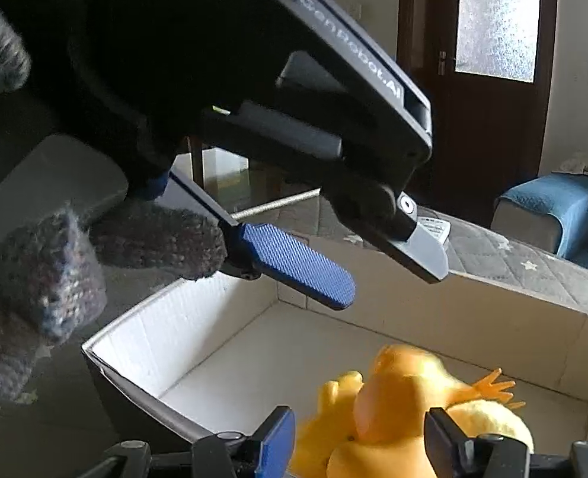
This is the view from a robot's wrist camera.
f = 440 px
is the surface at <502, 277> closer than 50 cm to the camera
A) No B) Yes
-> B)
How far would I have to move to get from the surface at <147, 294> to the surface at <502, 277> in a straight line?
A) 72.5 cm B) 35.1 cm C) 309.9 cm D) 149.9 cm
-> B)
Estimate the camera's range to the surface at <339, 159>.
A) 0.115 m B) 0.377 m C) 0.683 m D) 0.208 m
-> A)
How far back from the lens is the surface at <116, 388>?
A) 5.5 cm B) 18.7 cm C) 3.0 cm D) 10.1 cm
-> B)
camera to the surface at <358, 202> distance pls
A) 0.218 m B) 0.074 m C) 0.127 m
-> C)
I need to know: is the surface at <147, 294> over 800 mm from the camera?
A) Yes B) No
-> B)
